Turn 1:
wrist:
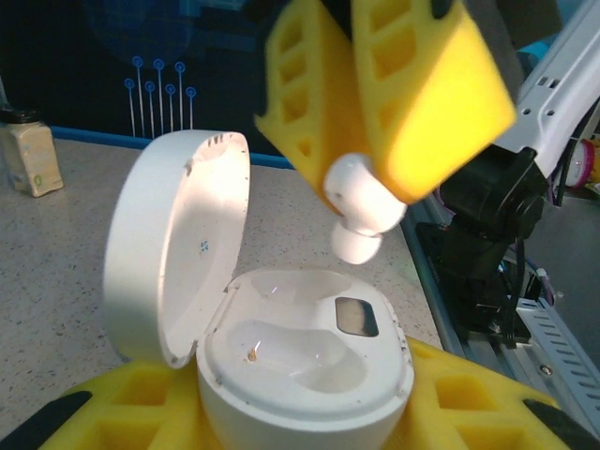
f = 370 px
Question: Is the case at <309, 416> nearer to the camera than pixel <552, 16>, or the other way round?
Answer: the case at <309, 416>

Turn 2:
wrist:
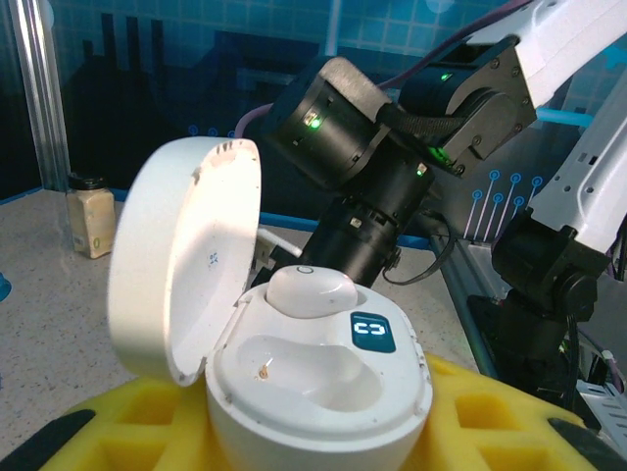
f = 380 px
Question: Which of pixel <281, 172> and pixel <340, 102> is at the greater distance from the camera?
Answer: My answer is pixel <281, 172>.

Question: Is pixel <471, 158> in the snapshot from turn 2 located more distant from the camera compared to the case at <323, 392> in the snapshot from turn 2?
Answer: yes

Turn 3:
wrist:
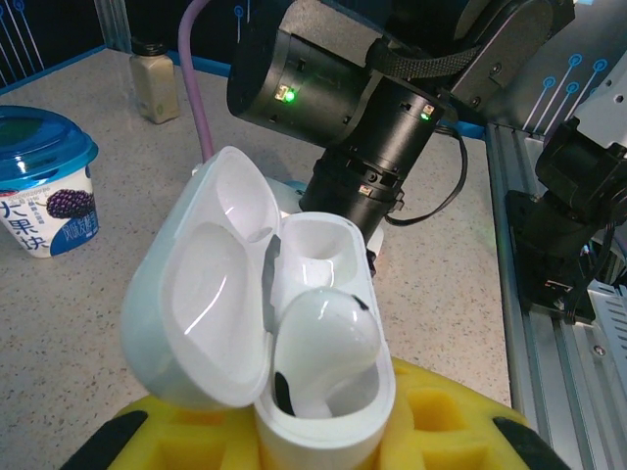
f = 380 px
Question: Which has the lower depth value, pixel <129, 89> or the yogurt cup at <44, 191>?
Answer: The closer one is the yogurt cup at <44, 191>.

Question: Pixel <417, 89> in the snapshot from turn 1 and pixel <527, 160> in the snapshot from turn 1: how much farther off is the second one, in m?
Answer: It's 0.239 m farther away.

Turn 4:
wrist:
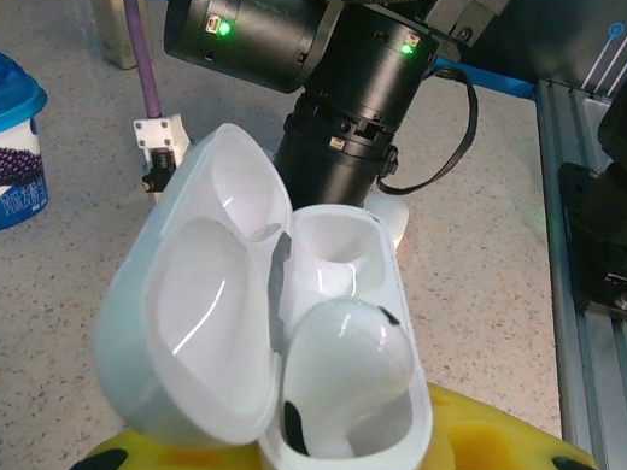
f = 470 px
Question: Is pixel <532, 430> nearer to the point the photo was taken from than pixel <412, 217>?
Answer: yes

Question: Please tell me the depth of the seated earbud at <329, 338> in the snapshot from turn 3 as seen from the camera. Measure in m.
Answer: 0.059 m.

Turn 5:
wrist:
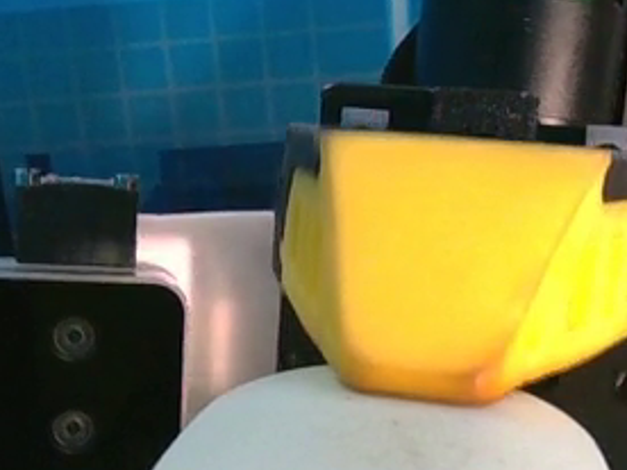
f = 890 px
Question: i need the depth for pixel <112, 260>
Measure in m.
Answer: That's 0.168 m.

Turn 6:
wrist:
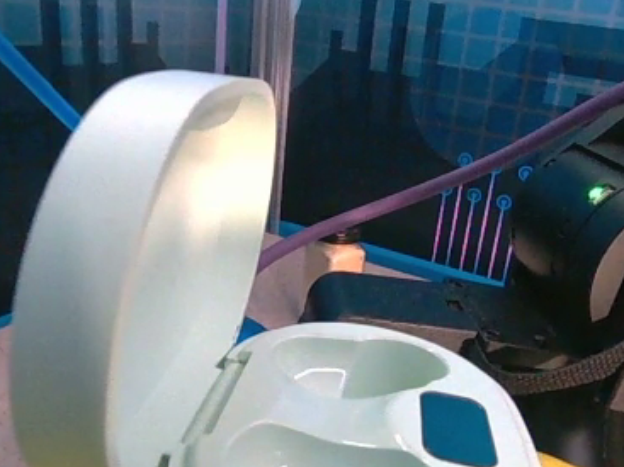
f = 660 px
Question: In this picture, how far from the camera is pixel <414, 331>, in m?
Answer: Pixel <414, 331> sits about 0.197 m away.

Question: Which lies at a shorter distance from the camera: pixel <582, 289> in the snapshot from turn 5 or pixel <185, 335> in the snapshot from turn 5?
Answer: That's pixel <582, 289> in the snapshot from turn 5.

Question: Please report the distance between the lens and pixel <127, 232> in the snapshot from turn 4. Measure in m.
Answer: About 0.366 m from the camera.

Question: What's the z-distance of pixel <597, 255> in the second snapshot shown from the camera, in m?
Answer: Approximately 0.334 m.

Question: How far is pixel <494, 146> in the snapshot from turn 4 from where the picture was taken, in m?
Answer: It's about 0.518 m away.

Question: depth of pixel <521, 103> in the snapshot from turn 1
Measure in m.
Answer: Around 0.327 m.

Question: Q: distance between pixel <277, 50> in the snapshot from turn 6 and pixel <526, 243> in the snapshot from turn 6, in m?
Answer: The distance is about 0.669 m.

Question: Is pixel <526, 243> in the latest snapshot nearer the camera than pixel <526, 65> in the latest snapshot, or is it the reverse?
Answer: It's pixel <526, 243> in the latest snapshot.

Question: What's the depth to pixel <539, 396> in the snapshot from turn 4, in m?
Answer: About 0.312 m.

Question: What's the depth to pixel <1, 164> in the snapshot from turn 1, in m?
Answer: Around 0.514 m.

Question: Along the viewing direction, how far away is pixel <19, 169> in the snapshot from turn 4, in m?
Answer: It's 0.328 m away.

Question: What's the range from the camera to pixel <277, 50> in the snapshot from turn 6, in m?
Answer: Approximately 0.847 m.

